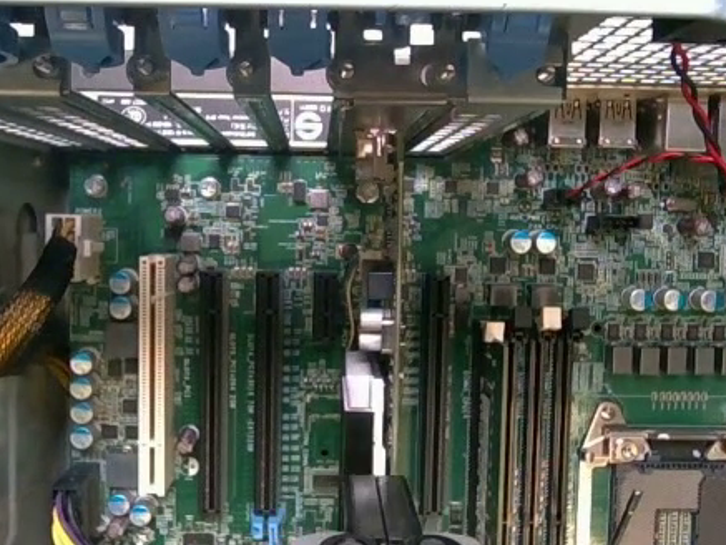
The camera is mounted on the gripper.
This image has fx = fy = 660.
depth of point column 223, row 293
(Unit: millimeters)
Approx. 240 millimeters.
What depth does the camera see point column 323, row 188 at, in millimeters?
Approx. 241 millimeters.
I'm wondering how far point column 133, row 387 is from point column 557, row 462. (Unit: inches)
Approx. 6.4 inches.
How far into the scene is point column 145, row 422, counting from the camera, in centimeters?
Approx. 23.0 centimeters.
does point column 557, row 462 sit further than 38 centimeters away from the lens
No.
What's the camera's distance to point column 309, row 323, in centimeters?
Approx. 24.4 centimeters.
